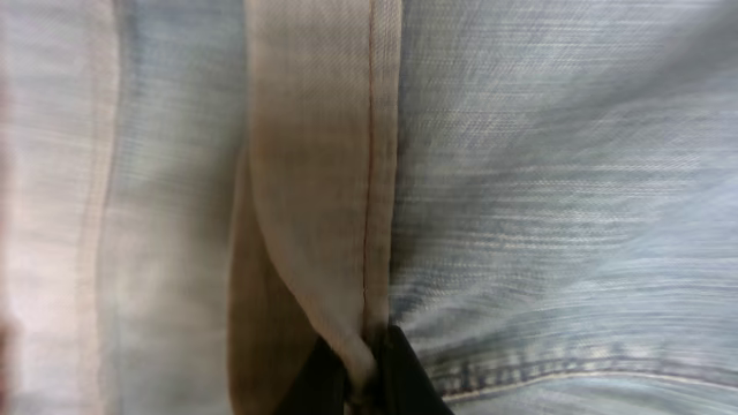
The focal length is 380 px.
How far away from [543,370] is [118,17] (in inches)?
6.81

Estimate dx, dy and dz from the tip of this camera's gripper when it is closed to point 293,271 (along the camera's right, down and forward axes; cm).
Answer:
(-2.3, -1.4, 2.0)

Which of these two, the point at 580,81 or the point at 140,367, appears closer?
the point at 580,81

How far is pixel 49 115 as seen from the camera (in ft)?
0.38

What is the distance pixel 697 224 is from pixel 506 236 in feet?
0.19

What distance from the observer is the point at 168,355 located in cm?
13.1

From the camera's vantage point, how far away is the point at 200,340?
0.425 ft

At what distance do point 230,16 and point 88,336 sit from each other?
0.392ft

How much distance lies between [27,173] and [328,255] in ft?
0.33

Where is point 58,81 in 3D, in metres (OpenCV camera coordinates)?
(-0.094, -0.039, 0.112)

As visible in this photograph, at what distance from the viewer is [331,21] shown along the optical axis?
0.334 ft

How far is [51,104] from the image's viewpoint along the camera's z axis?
0.11m

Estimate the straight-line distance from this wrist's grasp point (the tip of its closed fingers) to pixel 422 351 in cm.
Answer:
3.9

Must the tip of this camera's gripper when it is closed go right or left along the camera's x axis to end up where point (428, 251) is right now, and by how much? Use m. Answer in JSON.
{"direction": "right", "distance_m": 0.019}

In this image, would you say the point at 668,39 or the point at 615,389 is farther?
the point at 615,389

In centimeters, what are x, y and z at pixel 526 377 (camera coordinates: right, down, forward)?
(5.3, 5.8, 12.7)

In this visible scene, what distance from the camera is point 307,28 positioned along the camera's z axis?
0.338 feet

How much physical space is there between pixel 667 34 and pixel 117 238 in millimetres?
175

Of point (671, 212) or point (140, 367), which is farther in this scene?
point (140, 367)

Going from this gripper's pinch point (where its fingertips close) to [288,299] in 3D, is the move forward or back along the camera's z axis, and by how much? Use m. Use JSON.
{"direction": "forward", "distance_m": 0.021}

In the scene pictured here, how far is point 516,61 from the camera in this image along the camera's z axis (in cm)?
10.5

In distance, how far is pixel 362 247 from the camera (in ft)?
0.39

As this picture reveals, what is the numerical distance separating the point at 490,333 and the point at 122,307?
125mm

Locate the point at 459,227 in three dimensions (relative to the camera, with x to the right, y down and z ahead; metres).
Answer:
(0.028, 0.006, 0.118)

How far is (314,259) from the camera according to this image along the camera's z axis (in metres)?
0.12
